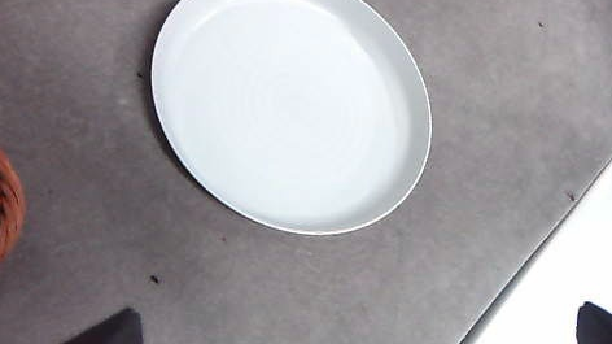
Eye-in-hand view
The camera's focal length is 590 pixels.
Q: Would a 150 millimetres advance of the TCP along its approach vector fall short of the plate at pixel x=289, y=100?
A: Yep.
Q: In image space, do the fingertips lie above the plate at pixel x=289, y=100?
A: Nope.
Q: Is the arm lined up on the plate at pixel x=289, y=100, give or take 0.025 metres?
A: Nope.
